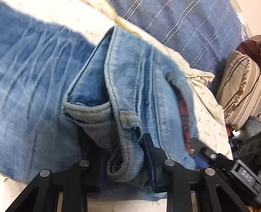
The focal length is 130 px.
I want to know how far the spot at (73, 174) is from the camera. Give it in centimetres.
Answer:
The camera is 6.9 centimetres from the spot at (73, 174).
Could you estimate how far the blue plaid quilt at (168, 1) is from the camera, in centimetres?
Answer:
Maybe 33.2 centimetres.
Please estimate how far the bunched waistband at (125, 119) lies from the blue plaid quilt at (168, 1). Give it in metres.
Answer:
About 0.439 metres.
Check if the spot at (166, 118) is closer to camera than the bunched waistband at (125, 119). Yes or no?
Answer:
No
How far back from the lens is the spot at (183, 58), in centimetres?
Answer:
Its depth is about 45.5 centimetres.
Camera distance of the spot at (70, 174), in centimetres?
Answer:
It's roughly 6.8 centimetres from the lens.
